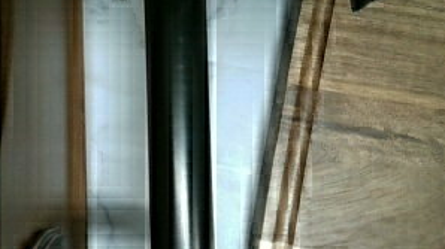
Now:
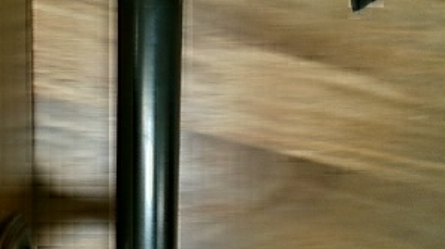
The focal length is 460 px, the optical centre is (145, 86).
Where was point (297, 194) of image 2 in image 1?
out of view
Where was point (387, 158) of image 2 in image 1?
out of view
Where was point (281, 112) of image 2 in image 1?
out of view
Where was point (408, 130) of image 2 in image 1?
out of view
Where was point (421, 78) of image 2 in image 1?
out of view
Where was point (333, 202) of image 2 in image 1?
out of view
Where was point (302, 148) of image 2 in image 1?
out of view
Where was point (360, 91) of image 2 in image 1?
out of view
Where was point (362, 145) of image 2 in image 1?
out of view
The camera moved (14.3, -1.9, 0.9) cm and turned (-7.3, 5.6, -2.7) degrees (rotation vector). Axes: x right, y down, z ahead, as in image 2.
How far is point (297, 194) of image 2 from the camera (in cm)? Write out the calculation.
In image 1: out of view, so can't triangulate
Depth: about 22.6 cm
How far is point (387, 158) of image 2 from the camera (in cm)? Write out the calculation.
In image 1: out of view, so can't triangulate
Depth: about 22.8 cm
